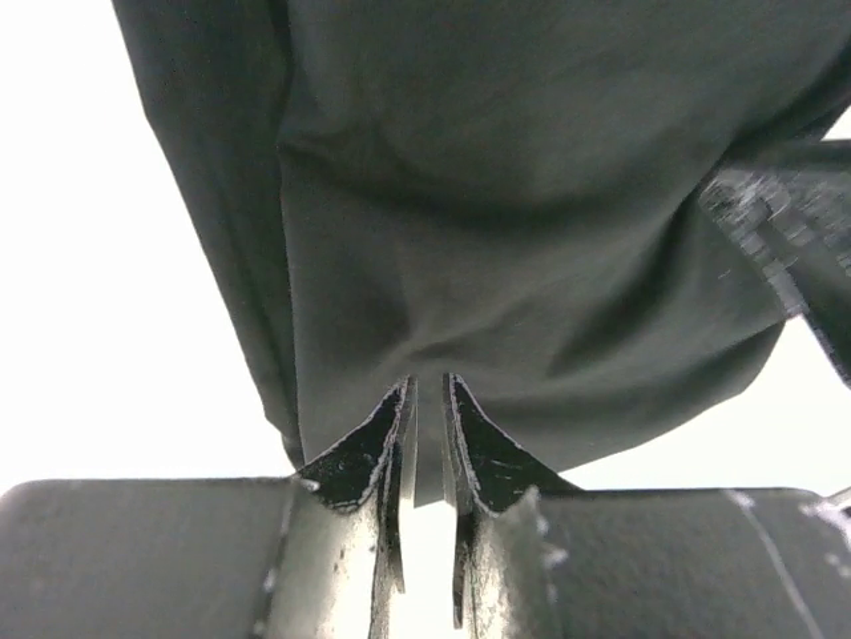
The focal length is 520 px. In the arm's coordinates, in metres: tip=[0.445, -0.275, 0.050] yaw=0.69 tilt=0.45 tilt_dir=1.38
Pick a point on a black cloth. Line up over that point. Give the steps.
Black cloth: at (430, 189)
Spot straight below the gripper: (400, 338)
Error right in the image: about 0.012 m
Error up in the image: about 0.047 m
Image right, in the arm's axes = (cos(yaw), sin(yaw)) = (cos(0.69), sin(0.69)) = (0.771, 0.637)
Image up, in the arm's axes = (-sin(yaw), cos(yaw)) = (-0.637, 0.771)
Move = error right * image right + error up * image up = 0.012 * (0.771, 0.637) + 0.047 * (-0.637, 0.771) = (-0.021, 0.044) m
Goal = tip + move = (0.445, -0.275) + (-0.021, 0.044) = (0.424, -0.231) m
Length of the move = sqrt((-0.021)^2 + 0.044^2) = 0.049 m
Lined up before the move (within 0.02 m)? 0.049 >= 0.02, so no
